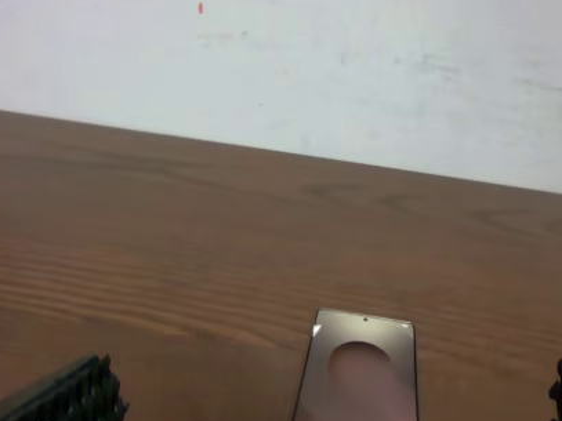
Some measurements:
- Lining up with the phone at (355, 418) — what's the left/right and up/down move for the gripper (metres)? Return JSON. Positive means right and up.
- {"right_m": 0.007, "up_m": -0.155}
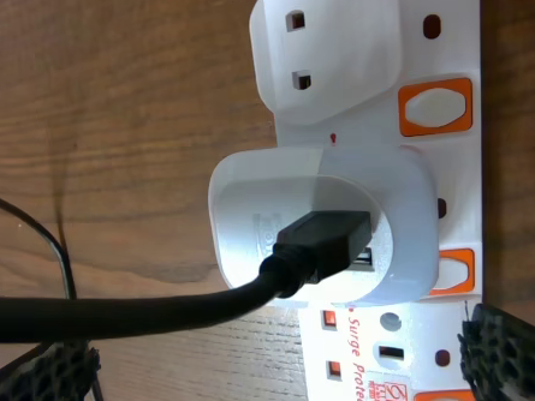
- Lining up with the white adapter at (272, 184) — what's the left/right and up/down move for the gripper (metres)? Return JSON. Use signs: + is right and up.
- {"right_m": 0.003, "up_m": 0.031}
